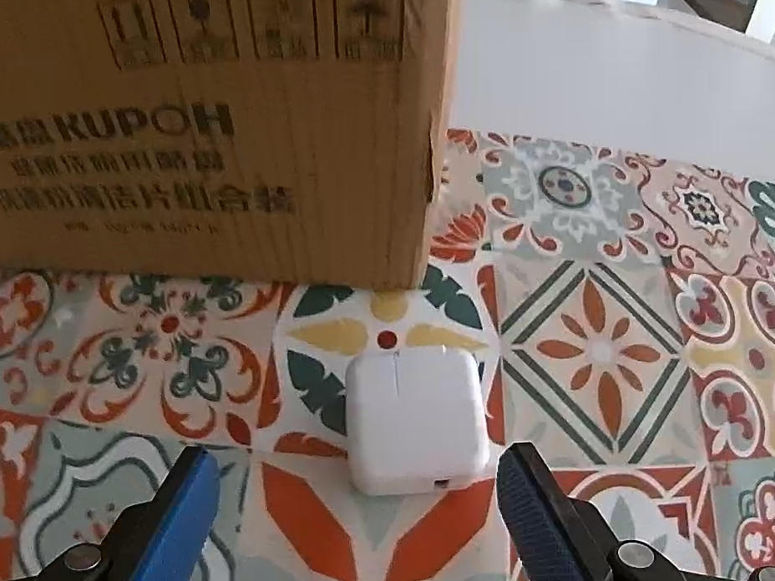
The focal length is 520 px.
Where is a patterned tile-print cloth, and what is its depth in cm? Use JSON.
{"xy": [754, 369], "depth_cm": 19.1}
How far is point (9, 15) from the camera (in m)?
0.105
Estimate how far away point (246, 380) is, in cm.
19.5
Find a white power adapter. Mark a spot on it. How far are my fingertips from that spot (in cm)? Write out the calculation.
Where the fingertips would meet: at (360, 462), depth ≈ 12.9 cm
White power adapter: at (415, 402), depth ≈ 15.8 cm
Forward = object depth − fingertip depth = 15.8 − 12.9 = 2.9 cm
Right of the fingertips ≈ 1.7 cm
Down from the fingertips ≈ -1.1 cm
Total distance = √(forward² + right² + down²) = √(2.9² + 1.7² + (-1.1)²) = 3.5 cm
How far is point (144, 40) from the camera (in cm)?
11.7
